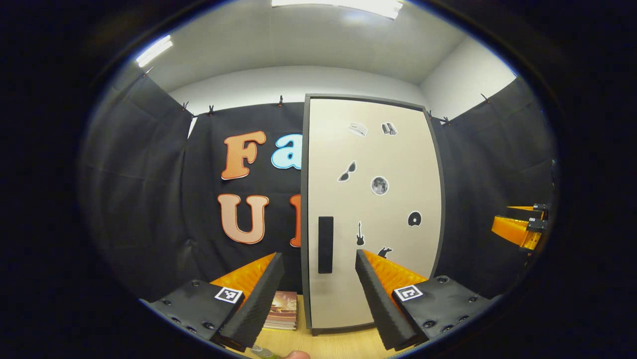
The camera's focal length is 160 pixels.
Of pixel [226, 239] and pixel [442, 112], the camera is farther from pixel [442, 112].
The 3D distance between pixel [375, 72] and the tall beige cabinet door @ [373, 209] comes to 86 in.
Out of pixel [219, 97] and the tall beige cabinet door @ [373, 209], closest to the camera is the tall beige cabinet door @ [373, 209].
